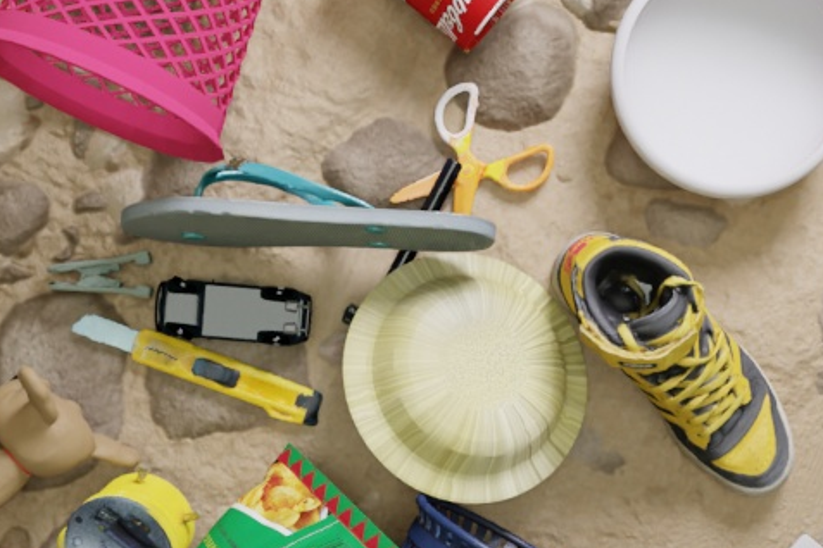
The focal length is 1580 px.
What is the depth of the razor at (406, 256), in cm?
115.2
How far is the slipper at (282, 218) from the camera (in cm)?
110.5
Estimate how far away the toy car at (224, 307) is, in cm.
114.8
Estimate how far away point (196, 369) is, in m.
1.151
